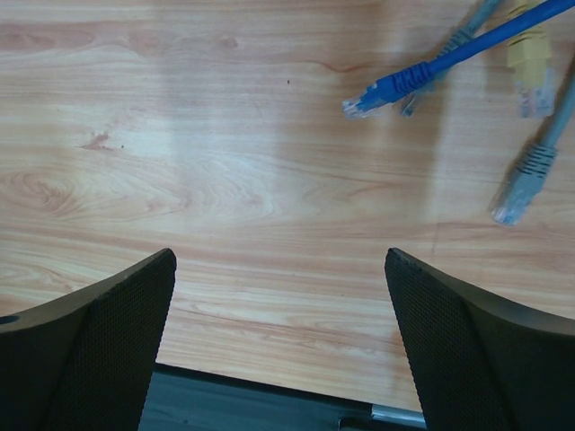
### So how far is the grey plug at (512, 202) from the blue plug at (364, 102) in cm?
9.2cm.

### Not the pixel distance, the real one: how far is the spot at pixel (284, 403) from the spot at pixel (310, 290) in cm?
12.3cm.

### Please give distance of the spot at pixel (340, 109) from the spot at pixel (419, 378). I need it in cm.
13.1cm.

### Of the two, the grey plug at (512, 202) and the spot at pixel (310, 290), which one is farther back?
The spot at pixel (310, 290).

